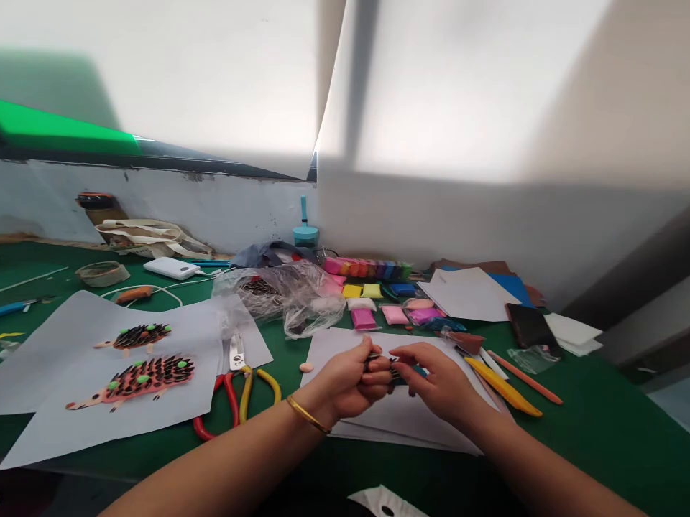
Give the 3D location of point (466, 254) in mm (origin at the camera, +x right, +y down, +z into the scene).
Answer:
(370, -15, 711)

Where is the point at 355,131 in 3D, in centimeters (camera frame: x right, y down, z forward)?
(2.3, -38.1, 52.7)

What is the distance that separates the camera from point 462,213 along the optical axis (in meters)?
0.63

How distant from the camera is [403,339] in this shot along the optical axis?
1.530 feet

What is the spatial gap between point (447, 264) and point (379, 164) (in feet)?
1.42

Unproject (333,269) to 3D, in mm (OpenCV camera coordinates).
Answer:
(-33, 41, 647)

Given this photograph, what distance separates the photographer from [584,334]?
50.4cm

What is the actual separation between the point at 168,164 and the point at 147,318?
52.3cm

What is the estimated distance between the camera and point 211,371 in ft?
1.20

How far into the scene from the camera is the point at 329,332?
0.48 metres

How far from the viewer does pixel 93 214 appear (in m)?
0.66

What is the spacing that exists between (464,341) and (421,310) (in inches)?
4.70

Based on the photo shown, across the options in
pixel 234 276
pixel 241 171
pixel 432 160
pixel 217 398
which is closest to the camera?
pixel 217 398

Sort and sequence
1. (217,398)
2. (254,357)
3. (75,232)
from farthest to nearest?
(75,232) > (254,357) > (217,398)

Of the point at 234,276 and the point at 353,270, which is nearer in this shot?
the point at 234,276

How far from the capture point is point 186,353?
39.1 cm

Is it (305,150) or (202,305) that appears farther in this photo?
(305,150)

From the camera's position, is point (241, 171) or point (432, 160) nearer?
point (432, 160)

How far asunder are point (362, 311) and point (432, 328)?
0.516 ft

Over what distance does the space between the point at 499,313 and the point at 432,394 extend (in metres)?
0.40

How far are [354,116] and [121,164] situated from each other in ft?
2.11

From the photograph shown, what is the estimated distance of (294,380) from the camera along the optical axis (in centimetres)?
36.7

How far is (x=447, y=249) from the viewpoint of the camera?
27.86 inches
